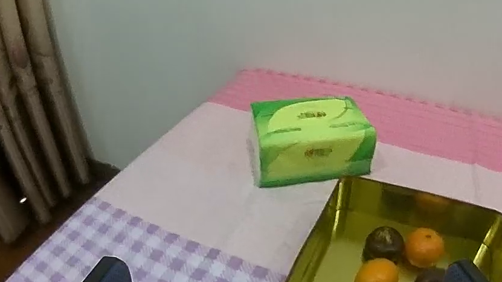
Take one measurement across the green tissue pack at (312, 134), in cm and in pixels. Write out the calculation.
Actual size ≈ 10.3 cm
Endpoints: (310, 98), (316, 182)
Size in pixels = √((316 − 310)² + (182 − 98)²) = 84 px
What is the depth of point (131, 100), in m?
0.854
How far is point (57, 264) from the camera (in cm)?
31.9
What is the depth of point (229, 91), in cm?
62.2
